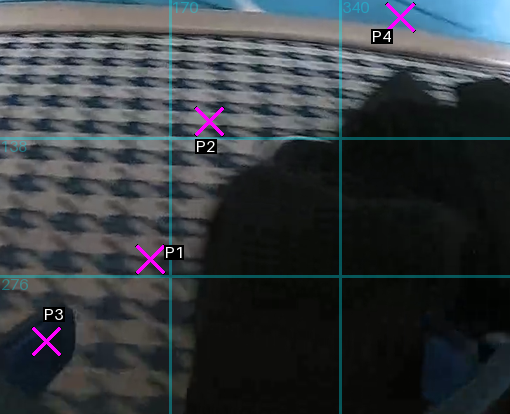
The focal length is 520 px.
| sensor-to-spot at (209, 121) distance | 28.9 centimeters. |
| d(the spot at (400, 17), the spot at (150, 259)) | 29.9 centimeters. |
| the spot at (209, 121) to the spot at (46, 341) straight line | 19.4 centimeters. |
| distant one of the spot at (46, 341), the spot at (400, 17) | The spot at (400, 17). |
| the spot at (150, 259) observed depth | 22.3 centimeters. |
